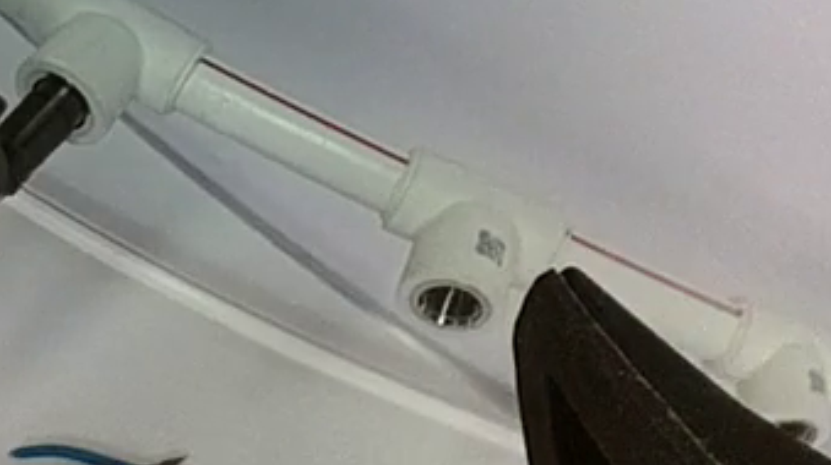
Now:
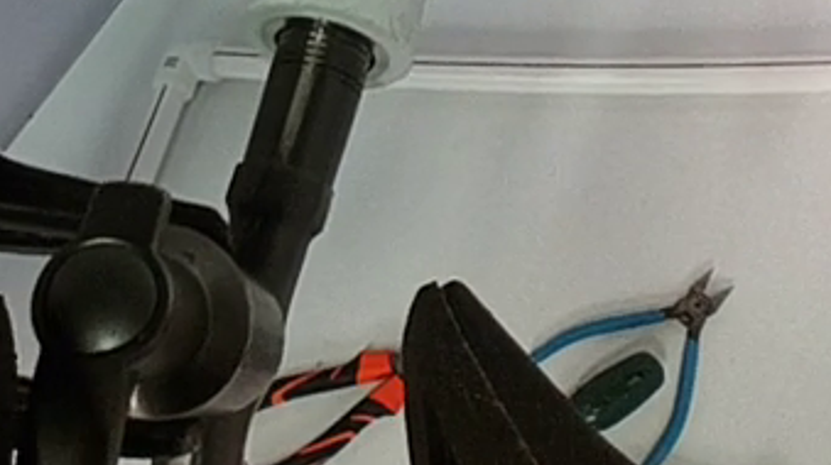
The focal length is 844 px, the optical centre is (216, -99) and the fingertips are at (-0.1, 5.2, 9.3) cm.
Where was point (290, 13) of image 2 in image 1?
[55, 71]
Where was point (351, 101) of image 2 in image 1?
[64, 134]
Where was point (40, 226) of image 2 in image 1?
out of view
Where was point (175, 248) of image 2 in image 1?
out of view
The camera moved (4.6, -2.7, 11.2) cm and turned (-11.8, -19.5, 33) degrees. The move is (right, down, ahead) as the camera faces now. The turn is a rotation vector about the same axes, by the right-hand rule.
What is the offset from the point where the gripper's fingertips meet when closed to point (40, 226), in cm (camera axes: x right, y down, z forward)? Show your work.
In image 1: out of view, so can't triangulate
Depth ~ 12.4 cm
Right of the camera ~ -2.8 cm
Down from the camera ~ 5.1 cm
From the fingertips = (right, down, depth) - fingertips = (-2.8, 5.1, 12.4) - (-0.1, 5.2, 9.3) = (-2.7, -0.1, 3.1) cm
Is that point where the fingertips would close? no
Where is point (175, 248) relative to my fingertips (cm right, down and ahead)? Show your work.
In image 1: out of view, so can't triangulate
Depth ~ 10.5 cm
Right of the camera ~ -0.5 cm
Down from the camera ~ 4.6 cm
From the fingertips = (right, down, depth) - fingertips = (-0.5, 4.6, 10.5) - (-0.1, 5.2, 9.3) = (-0.4, -0.6, 1.2) cm
Is that point where the fingertips would close? maybe
